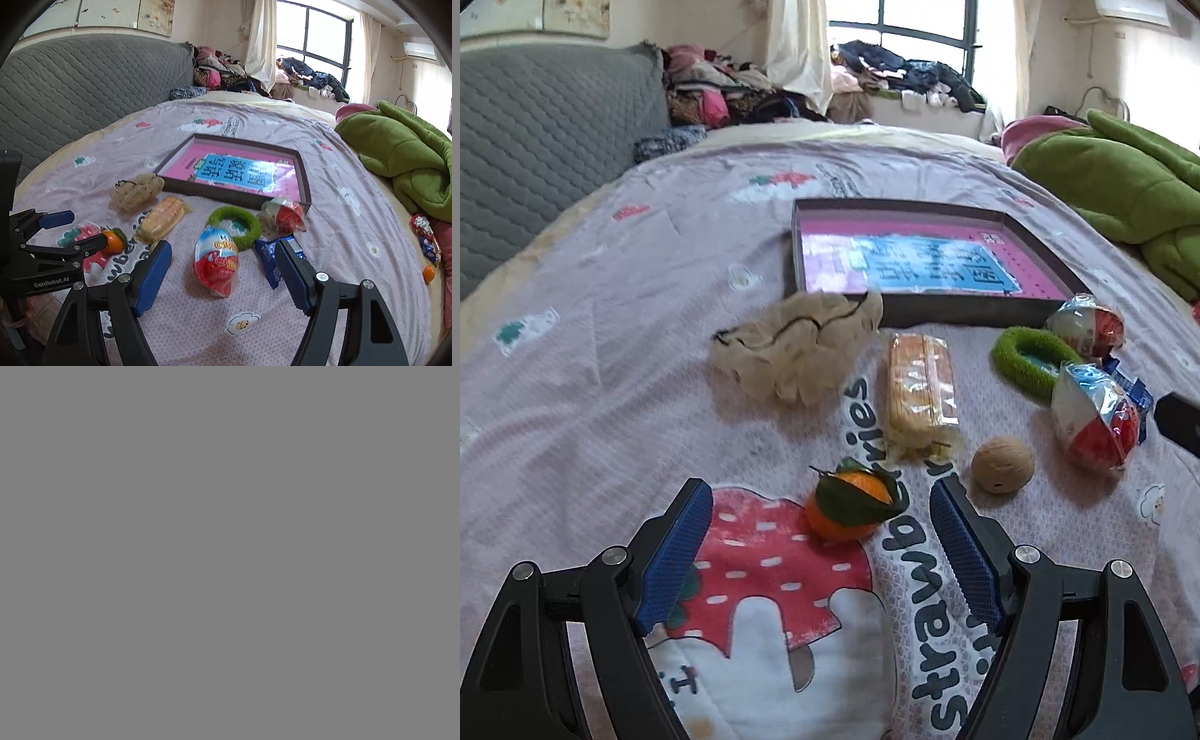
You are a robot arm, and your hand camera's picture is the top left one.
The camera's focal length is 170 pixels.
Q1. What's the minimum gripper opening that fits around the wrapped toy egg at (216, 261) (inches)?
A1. About 1.7 in.

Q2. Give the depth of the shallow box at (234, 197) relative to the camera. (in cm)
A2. About 29.4 cm.

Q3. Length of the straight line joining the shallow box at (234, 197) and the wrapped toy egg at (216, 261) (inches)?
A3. About 6.1 in.

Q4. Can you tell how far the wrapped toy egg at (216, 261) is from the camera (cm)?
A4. About 15.5 cm.

